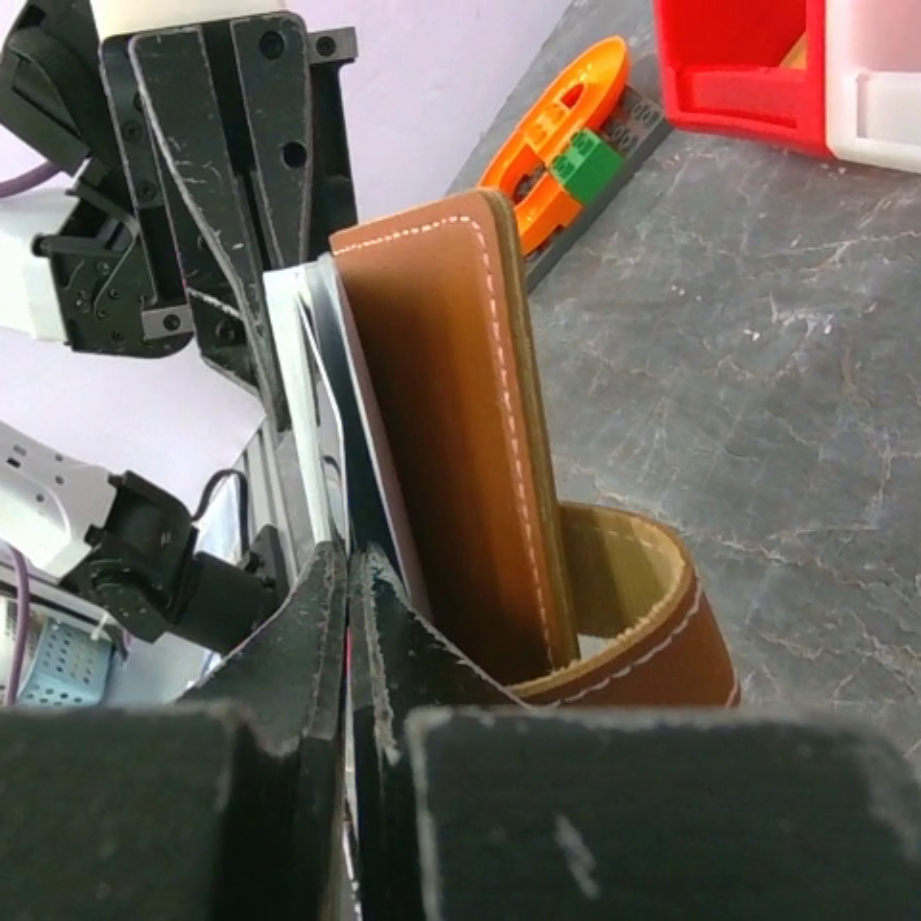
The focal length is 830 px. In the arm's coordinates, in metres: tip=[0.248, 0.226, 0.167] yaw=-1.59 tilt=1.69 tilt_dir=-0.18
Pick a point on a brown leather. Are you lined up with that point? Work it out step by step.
Brown leather: at (545, 570)
Where the gripper would land if it went straight down: (859, 821)
Error right in the picture: about 0.022 m (measured in the arm's xy plane; from this camera angle, the point appears left of the landing spot)
Error up in the picture: about -0.005 m (measured in the arm's xy plane; from this camera angle, the point appears above the landing spot)
Picture right, in the arm's axes = (cos(yaw), sin(yaw)) = (cos(-1.59), sin(-1.59)) = (-0.019, -1.000)
Picture up, in the arm's axes = (-sin(yaw), cos(yaw)) = (1.000, -0.019)
Move = error right * picture right + error up * picture up = 0.022 * (-0.019, -1.000) + (-0.005) * (1.000, -0.019) = (-0.005, -0.022) m
New position = tip + move = (0.248, 0.226) + (-0.005, -0.022) = (0.243, 0.204) m
Distance to move = sqrt((-0.005)^2 + (-0.022)^2) = 0.023 m
Lined up (within 0.02 m)? 0.023 >= 0.02, so no
